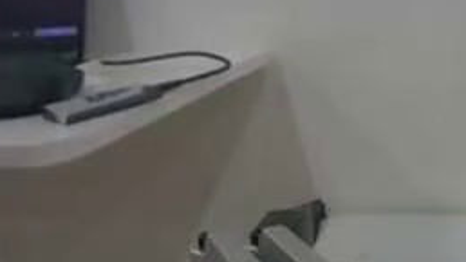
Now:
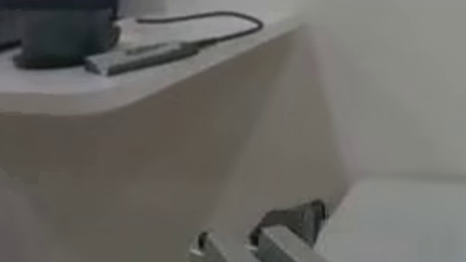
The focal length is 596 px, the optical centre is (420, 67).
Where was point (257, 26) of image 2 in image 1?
[225, 65]
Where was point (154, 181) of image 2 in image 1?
[125, 224]
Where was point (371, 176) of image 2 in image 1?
[346, 211]
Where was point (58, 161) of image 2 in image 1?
[25, 207]
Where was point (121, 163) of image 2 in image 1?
[91, 207]
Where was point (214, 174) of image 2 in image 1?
[186, 215]
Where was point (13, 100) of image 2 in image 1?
out of view
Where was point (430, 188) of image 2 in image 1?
[406, 223]
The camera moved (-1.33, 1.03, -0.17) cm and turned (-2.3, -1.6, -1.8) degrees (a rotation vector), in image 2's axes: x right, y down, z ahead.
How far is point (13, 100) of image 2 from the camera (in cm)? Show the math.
Match in image 1: out of view, so can't triangulate
Estimated depth ≈ 40.6 cm
